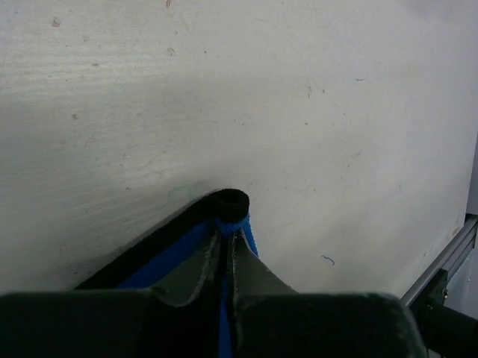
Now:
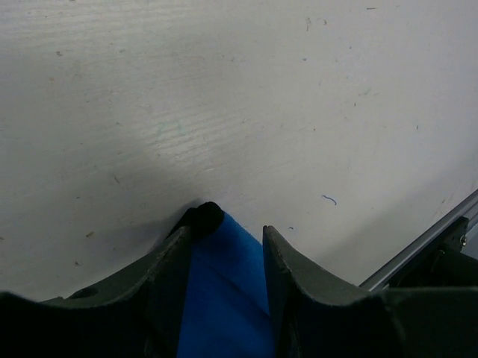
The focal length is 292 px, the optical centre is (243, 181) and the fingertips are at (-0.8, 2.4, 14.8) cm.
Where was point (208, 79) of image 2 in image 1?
[219, 142]
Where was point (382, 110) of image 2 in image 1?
[371, 170]
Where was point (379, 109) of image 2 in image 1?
[369, 169]
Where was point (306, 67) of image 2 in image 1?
[307, 130]
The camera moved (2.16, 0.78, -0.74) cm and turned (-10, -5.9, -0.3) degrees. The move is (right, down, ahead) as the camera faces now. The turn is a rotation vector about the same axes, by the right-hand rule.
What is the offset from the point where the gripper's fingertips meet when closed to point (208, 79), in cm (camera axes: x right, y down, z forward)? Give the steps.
Same point in image 1: (219, 142)
Lens distortion: small
Without the rotation = (219, 142) rotated by (10, 5.9, 0.3) degrees = (249, 88)
Parallax in x = 249 - 208 = 41 px
Pixels from centre = 249 - 243 = 6 px
Depth = (focal length * move right - pixels from centre * move ahead) / parallax = (292 * 2.16 - 6 * (-0.74)) / 41 = (630.72 - (-4.44)) / 41 = 635.16 / 41 = 15.5 cm
Right of the camera = (x - centre x) * depth / focal length = (208 - 243) * 15.5 / 292 = -1.9 cm
Down from the camera = (y - centre y) * depth / focal length = (79 - 181) * 15.5 / 292 = -5.4 cm
From the fingertips = (right, down, depth) - fingertips = (-1.9, -5.4, 15.5) - (-0.8, 2.4, 14.8) = (-1.1, -7.8, 0.7) cm
If I closed now, would that point be between the fingertips? no
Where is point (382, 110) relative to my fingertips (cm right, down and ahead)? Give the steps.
Same point in image 1: (371, 170)
Lens distortion: small
Without the rotation = (371, 170) rotated by (10, 5.9, 0.3) degrees = (412, 117)
Parallax in x = 412 - 382 = 30 px
Pixels from centre = 412 - 243 = 169 px
Depth = (focal length * move right - pixels from centre * move ahead) / parallax = (292 * 2.16 - 169 * (-0.74)) / 30 = (630.72 - (-125.06)) / 30 = 755.78 / 30 = 25.2 cm
Right of the camera = (x - centre x) * depth / focal length = (382 - 243) * 25.2 / 292 = 12.0 cm
Down from the camera = (y - centre y) * depth / focal length = (110 - 181) * 25.2 / 292 = -6.1 cm
From the fingertips = (right, down, depth) - fingertips = (12.0, -6.1, 25.2) - (-0.8, 2.4, 14.8) = (12.8, -8.5, 10.4) cm
If I closed now, would that point be between the fingertips? no
